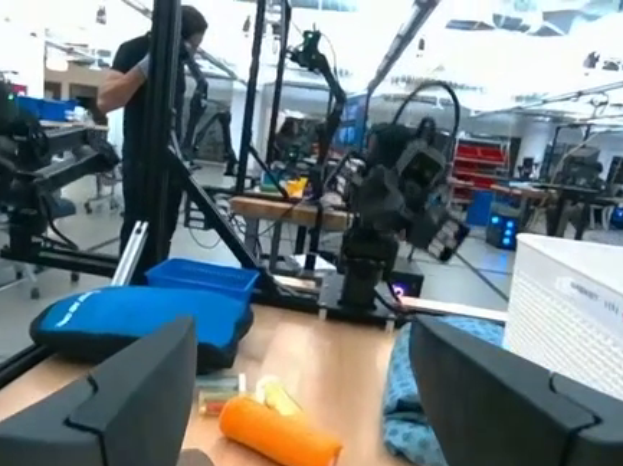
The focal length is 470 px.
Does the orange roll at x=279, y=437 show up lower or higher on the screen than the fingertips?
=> Lower.
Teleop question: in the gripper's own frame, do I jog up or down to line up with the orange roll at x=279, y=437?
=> Down.
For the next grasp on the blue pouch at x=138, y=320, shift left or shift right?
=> Left.
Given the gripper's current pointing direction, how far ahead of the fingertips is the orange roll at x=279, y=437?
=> 21.3 cm.
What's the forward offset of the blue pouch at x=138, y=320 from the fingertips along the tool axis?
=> 36.6 cm.
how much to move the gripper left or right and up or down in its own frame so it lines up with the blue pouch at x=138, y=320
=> Left by 15.3 cm, then down by 19.3 cm.
